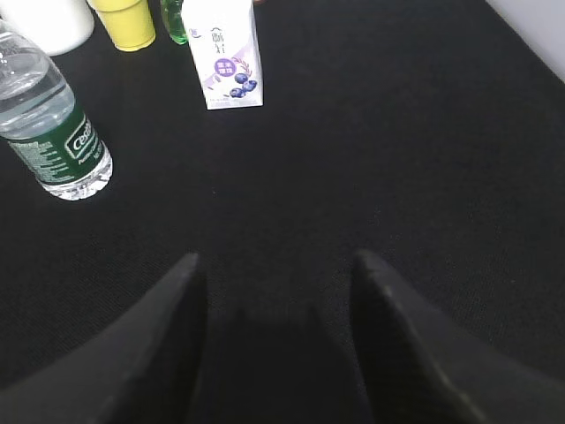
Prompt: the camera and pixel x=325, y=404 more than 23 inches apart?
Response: no

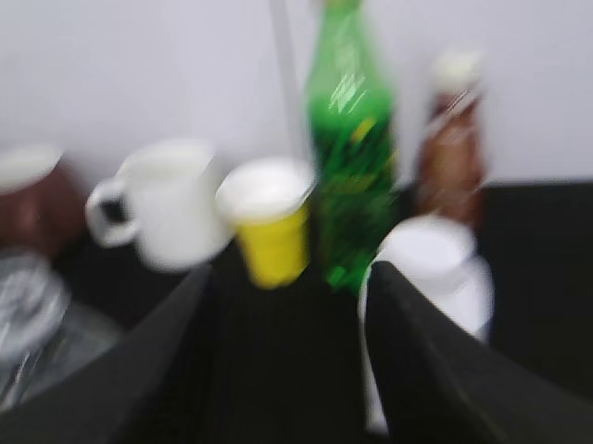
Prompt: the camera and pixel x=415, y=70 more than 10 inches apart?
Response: yes

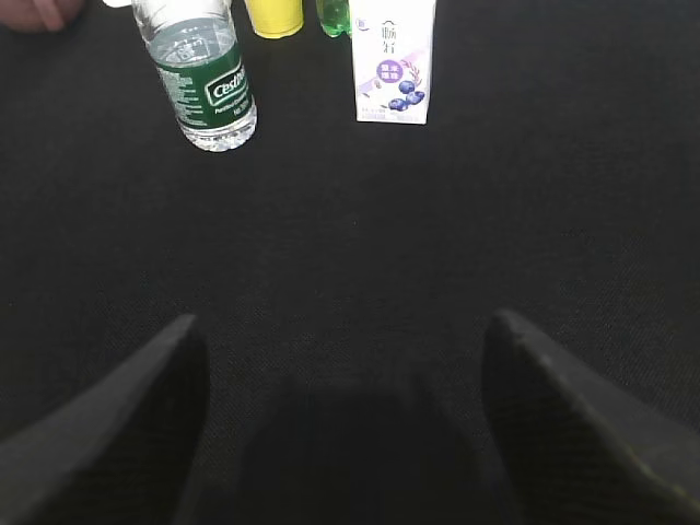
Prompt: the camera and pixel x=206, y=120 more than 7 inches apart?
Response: yes

